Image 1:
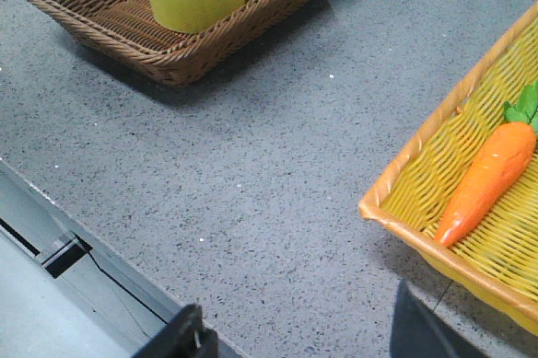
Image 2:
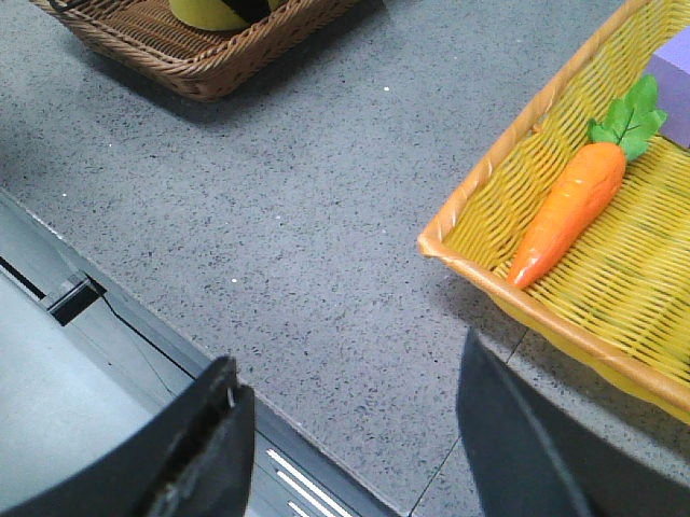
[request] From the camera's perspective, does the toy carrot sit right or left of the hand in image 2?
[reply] Right
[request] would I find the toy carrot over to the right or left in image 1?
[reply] Right
